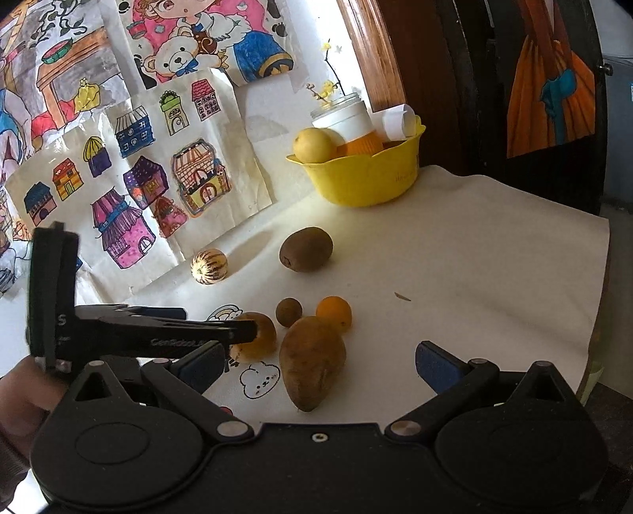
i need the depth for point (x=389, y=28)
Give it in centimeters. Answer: Approximately 34.9 cm.
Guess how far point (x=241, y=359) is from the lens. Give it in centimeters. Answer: Its depth is about 25.6 cm.
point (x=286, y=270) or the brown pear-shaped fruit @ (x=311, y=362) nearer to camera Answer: That's the brown pear-shaped fruit @ (x=311, y=362).
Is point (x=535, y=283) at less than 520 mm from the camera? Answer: Yep
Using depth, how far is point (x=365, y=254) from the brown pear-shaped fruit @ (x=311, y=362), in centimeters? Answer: Around 18.0 cm, point to point.
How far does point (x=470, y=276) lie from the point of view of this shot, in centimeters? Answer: That's 27.4 cm.
